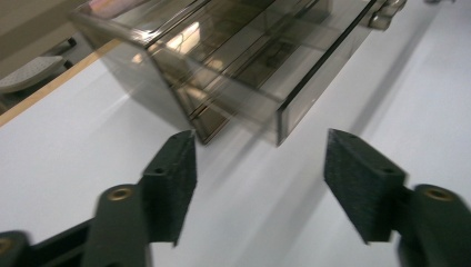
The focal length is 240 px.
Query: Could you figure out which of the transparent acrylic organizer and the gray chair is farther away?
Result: the gray chair
